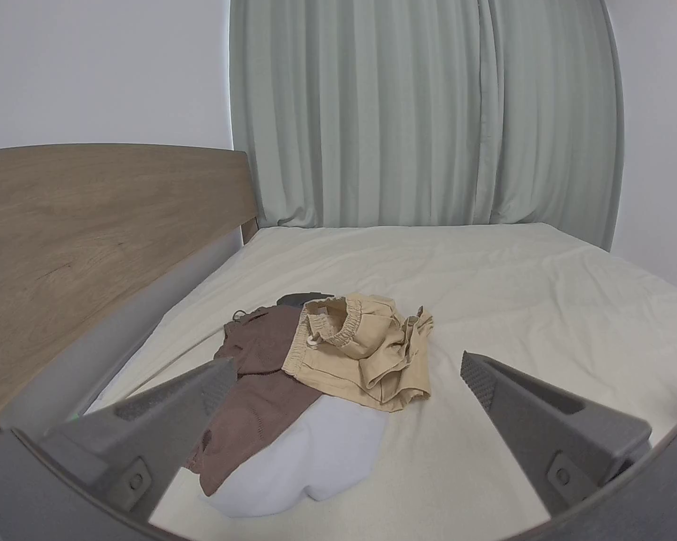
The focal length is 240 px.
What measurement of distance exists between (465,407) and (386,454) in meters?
0.160

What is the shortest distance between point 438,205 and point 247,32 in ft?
5.097

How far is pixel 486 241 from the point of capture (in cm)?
110.8

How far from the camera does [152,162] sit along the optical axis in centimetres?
58.0

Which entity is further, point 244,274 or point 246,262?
point 246,262

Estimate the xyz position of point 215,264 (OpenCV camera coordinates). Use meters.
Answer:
(-0.582, -0.018, 1.098)

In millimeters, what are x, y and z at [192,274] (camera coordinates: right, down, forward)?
(-577, 27, 894)

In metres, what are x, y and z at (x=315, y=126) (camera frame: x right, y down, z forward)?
(-0.132, -0.808, 1.234)

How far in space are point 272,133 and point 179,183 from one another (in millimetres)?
708

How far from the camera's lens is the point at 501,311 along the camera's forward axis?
58.7 cm

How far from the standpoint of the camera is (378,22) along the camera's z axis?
3.128 feet

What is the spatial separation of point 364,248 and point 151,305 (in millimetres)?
852

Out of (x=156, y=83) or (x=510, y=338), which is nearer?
(x=510, y=338)

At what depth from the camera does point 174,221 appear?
0.695 m

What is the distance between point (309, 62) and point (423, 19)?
72.4cm

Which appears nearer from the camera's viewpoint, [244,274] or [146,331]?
[146,331]

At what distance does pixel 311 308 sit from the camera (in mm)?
529

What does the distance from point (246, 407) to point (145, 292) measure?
0.568m

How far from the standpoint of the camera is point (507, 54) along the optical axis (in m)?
0.947

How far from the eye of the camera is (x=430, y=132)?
121.9 centimetres

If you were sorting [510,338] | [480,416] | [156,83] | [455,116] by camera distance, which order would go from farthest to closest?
[455,116] > [156,83] > [510,338] > [480,416]

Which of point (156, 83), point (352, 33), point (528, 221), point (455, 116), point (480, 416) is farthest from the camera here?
point (528, 221)

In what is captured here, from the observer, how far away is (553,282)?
26.84 inches
